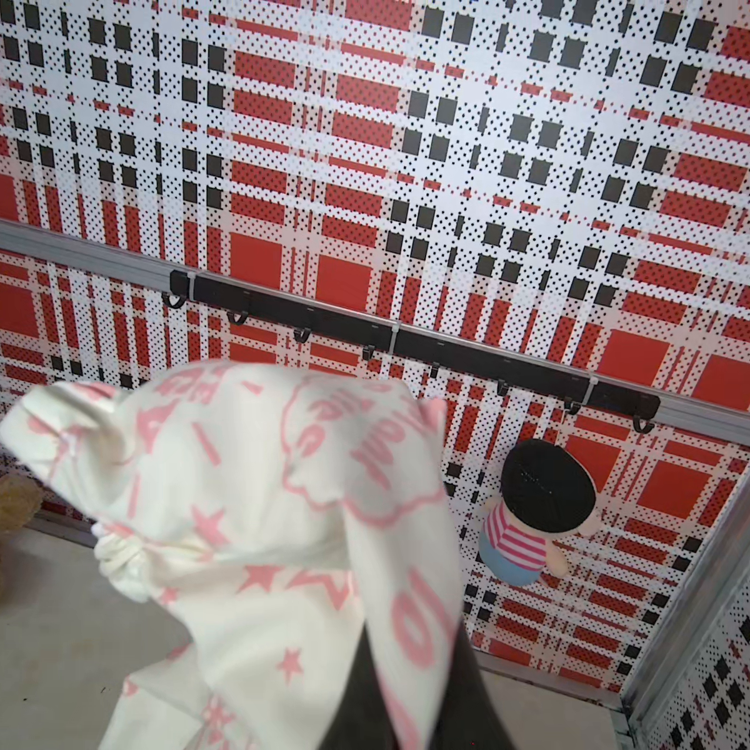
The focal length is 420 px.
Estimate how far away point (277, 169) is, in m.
0.493
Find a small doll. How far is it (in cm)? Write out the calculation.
Location: (548, 509)
Edge pixels: (516, 586), (568, 452)
Span in the image = √((568 - 516)² + (586 - 452)²) = 144 px
True span ≈ 16.5 cm
Distance from the camera = focal length × true span / span in the image = 420 × 16.5 / 144 = 48.1 cm
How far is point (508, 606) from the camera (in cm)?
66.8
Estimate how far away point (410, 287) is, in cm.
52.1
